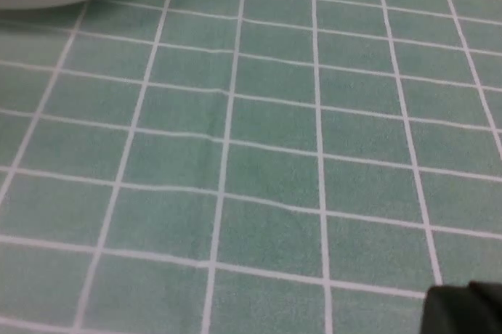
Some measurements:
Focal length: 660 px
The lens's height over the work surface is 22.1 centimetres.
